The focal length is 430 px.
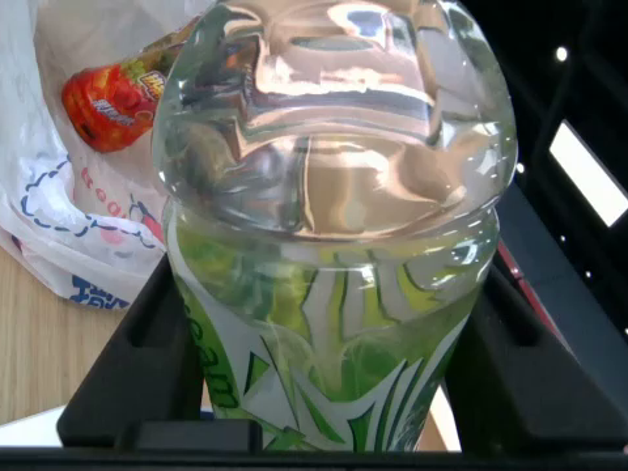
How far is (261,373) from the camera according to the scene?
3.20 inches

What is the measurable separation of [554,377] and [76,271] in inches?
8.79

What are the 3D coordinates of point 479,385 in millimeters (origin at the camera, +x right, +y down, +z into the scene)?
(31, 28, 82)

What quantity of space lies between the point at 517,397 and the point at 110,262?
0.697 feet

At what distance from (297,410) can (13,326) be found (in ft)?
0.590

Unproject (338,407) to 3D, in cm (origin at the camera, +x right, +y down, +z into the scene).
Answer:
(0.5, 3.4, 8.4)

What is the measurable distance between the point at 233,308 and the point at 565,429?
2.17 inches

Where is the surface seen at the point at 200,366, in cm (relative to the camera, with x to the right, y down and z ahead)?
(-2.4, 2.8, 9.0)

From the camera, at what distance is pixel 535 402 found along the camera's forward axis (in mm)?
70

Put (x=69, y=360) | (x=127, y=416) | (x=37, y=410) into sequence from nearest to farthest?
(x=127, y=416) < (x=37, y=410) < (x=69, y=360)

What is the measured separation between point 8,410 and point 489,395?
19.7cm

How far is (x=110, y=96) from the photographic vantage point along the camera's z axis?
31.8cm

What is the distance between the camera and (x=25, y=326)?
20.2cm

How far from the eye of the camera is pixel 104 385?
7.0 centimetres

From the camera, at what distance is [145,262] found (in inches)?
9.44

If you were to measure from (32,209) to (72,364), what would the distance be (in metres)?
0.086

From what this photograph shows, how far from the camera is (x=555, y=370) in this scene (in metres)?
0.076

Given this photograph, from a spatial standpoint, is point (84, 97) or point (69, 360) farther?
point (84, 97)

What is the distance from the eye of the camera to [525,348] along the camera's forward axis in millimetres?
81

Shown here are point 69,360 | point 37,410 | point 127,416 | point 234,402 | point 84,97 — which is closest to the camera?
point 127,416

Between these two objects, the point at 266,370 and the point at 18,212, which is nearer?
the point at 266,370

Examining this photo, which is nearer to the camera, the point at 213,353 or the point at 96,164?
the point at 213,353

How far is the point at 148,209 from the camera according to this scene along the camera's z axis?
1.270 ft
